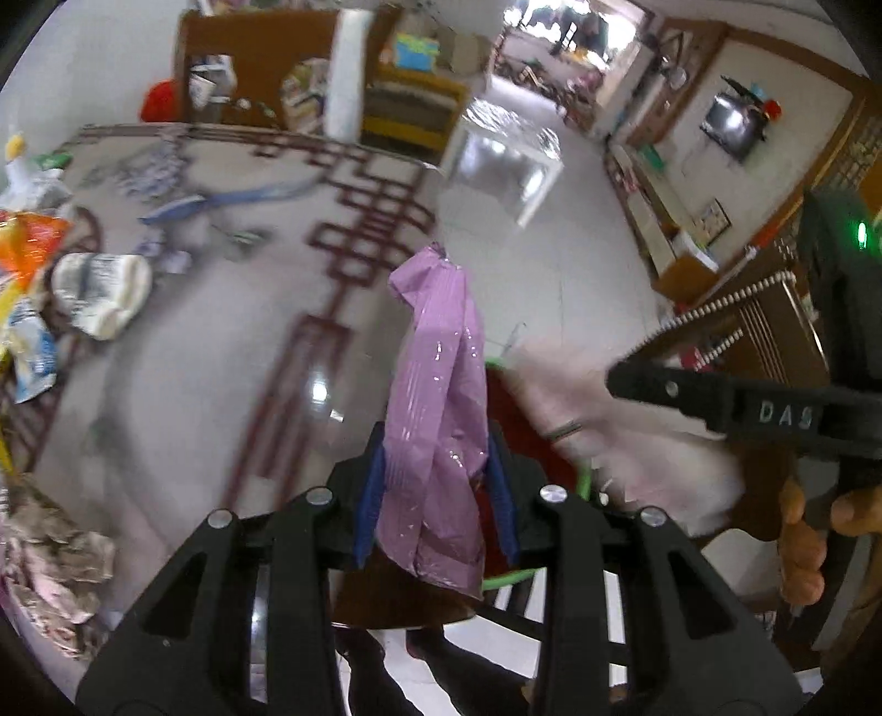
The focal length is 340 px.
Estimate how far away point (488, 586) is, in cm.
24.0
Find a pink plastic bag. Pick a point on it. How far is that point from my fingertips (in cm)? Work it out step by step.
Where the fingertips would meet: pixel (437, 434), depth ≈ 13.1 cm
Pink plastic bag: pixel (436, 418), depth ≈ 10.7 cm
Forward = object depth − fingertip depth = 10.7 − 13.1 = -2.4 cm
Right of the fingertips ≈ 0.0 cm
Down from the fingertips ≈ -1.1 cm
Total distance = √(forward² + right² + down²) = √((-2.4)² + 0.0² + (-1.1)²) = 2.6 cm
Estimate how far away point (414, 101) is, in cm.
145.1
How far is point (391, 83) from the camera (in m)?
1.408
